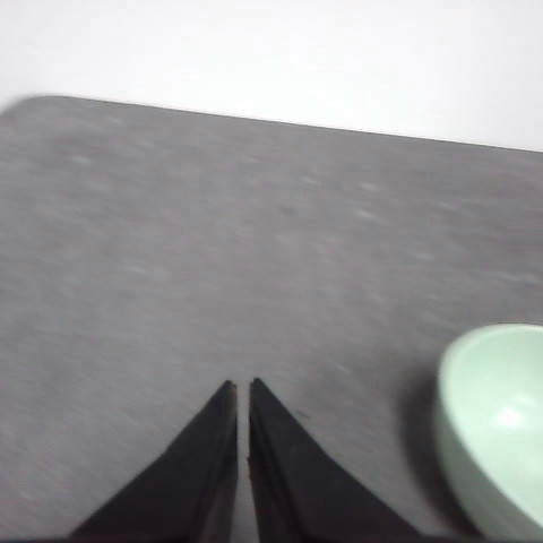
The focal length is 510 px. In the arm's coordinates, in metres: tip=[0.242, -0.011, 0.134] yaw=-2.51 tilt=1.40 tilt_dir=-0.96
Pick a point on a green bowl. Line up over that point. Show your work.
Green bowl: at (524, 424)
Where the gripper would land: below the picture
Error right in the picture: about 0.157 m
Error up in the picture: about 0.102 m
Picture right, in the arm's axes = (cos(yaw), sin(yaw)) = (cos(-2.51), sin(-2.51)) = (-0.807, -0.590)
Picture up, in the arm's axes = (-sin(yaw), cos(yaw)) = (0.590, -0.807)
Move = error right * picture right + error up * picture up = 0.157 * (-0.807, -0.590) + 0.102 * (0.590, -0.807) = (-0.067, -0.175) m
Goal = tip + move = (0.242, -0.011) + (-0.067, -0.175) = (0.175, -0.186) m
Distance to move = sqrt((-0.067)^2 + (-0.175)^2) = 0.187 m
Lined up already (within 0.02 m)? 0.187 >= 0.02, so no
